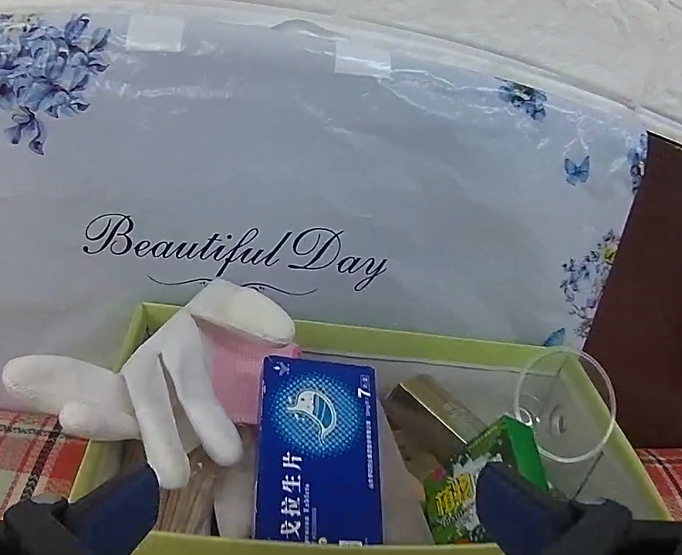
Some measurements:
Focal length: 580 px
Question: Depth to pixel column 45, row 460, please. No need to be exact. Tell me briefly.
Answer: The camera is separated from pixel column 45, row 460 by 31 centimetres.

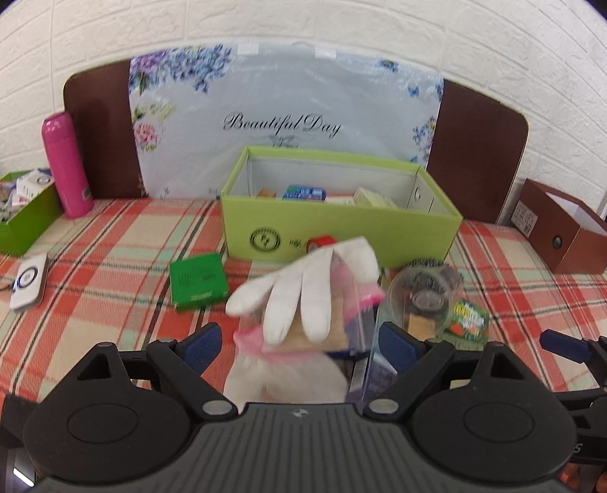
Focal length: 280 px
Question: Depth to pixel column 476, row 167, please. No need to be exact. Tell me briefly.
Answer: The camera is separated from pixel column 476, row 167 by 42 centimetres.

